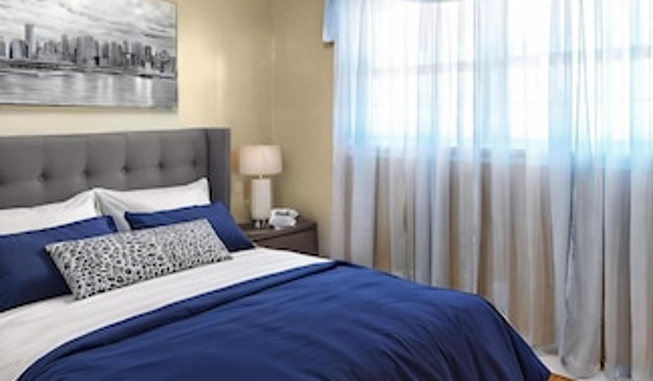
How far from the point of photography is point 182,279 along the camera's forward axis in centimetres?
258

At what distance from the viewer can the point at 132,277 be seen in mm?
2535

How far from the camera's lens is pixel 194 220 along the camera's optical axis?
117 inches

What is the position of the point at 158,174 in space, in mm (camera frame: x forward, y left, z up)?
(3496, 992, 115)

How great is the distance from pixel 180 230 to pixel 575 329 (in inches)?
77.1

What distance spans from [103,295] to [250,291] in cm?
60

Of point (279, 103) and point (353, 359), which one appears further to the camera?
point (279, 103)

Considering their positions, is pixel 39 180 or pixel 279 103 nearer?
pixel 39 180

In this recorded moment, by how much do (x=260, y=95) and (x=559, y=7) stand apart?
7.38 feet

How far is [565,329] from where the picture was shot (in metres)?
2.72

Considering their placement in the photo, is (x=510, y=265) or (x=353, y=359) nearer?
(x=353, y=359)

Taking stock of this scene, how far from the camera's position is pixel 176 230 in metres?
2.79

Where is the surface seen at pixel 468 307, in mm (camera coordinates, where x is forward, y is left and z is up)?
(2182, -554, -441)

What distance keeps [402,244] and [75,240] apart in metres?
1.76

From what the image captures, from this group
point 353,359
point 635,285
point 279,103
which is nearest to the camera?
point 353,359

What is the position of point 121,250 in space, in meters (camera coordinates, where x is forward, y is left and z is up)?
(2.56, 0.86, -0.24)

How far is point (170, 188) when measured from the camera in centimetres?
340

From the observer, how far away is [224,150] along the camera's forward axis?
373 centimetres

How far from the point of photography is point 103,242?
256 cm

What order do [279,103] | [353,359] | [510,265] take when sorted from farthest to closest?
[279,103] > [510,265] > [353,359]

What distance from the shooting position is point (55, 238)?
2591 mm

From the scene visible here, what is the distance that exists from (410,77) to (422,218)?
0.84 m

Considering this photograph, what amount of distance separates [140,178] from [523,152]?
218 cm
